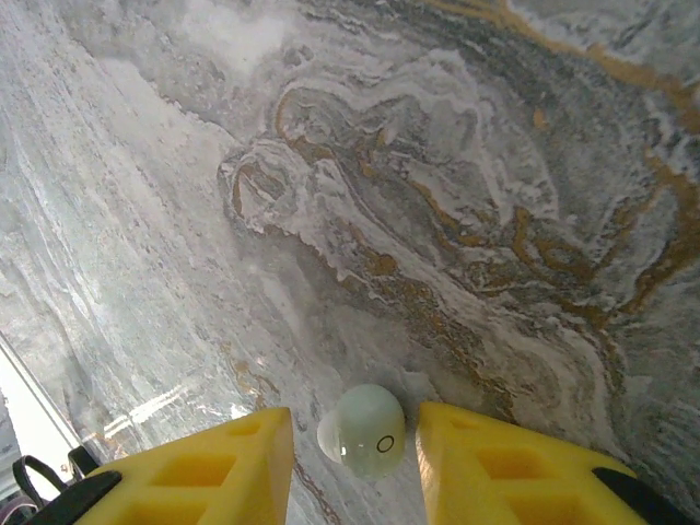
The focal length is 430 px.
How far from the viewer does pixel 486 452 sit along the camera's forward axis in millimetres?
71

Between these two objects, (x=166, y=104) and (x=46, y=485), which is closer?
(x=166, y=104)

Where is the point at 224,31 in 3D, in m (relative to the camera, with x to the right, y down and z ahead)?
(-0.028, -0.052, 0.094)

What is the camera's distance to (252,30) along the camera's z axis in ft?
0.294

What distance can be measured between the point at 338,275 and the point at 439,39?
5.1 cm

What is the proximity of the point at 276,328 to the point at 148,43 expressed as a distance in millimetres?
84

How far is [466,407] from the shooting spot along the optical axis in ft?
0.280

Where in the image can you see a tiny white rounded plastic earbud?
(363, 430)

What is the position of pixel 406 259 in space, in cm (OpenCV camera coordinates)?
(1.1, -0.1, 8.3)

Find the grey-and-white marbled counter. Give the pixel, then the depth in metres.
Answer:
[459,197], 0.073 metres

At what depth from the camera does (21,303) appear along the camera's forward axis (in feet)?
0.982

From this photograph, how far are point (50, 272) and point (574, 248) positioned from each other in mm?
260

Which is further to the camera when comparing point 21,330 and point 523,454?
point 21,330

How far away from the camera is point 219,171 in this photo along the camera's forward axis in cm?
11.1

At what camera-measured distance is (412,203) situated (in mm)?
79

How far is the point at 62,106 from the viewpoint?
0.519 ft

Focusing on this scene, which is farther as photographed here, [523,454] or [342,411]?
[342,411]

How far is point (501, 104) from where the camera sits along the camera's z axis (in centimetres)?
6.4

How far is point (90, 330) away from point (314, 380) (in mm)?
165
